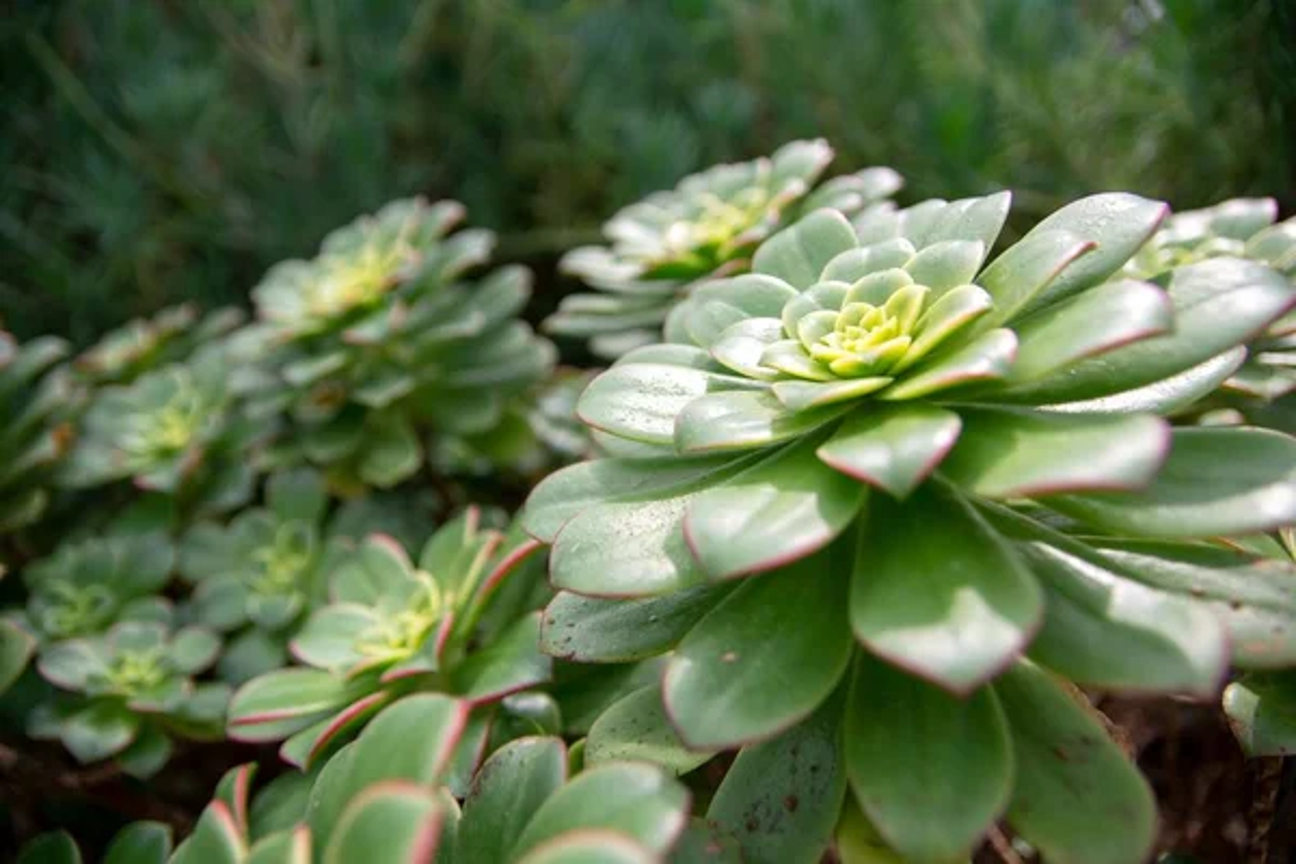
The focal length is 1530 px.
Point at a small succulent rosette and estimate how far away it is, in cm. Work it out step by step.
Location: (696, 238)
Edge pixels: (545, 325), (886, 169)
Size in the image = √((886 − 545)² + (325 − 169)²) = 375 px
Actual size ≈ 11.0 cm
Distance = focal length × actual size ÷ size in the image = 1530 × 11.0 ÷ 375 = 44.9 cm
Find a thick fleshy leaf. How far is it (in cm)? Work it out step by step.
Location: (1055, 452)
Edge pixels: (942, 463), (1167, 450)
Size in the image = √((1167 − 942)² + (463 − 450)²) = 225 px
Actual size ≈ 4.1 cm
Distance = focal length × actual size ÷ size in the image = 1530 × 4.1 ÷ 225 = 27.9 cm
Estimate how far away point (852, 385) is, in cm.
30.4
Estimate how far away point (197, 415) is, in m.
0.498
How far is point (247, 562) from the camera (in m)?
0.460
